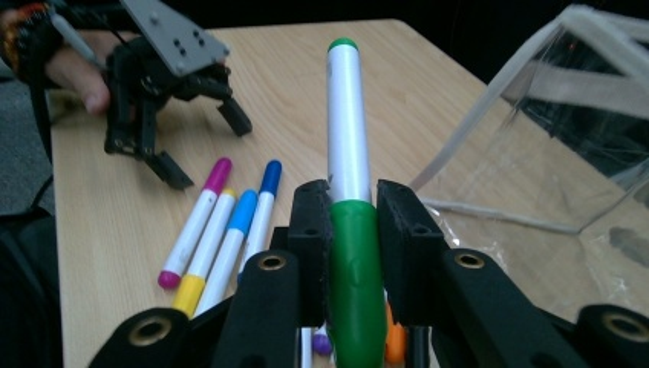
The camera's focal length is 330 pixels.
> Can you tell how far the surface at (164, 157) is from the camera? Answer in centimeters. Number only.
28.3
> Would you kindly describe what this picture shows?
A gripper holds a green and white marker above a table where several other colourful markers lie, with a clear plastic bag on the right and another robotic gripper by a hand on the left.
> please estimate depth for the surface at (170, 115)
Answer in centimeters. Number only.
37.3
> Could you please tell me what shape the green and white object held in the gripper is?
It is a long, thin cylinder.
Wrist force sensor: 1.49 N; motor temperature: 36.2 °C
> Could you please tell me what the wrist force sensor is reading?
It reads 1.49 N.
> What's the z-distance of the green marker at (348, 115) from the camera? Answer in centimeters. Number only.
14.3
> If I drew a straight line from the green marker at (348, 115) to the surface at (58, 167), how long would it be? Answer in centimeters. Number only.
30.0
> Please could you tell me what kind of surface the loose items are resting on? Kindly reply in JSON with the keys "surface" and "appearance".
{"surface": "table", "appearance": "light wood grain"}
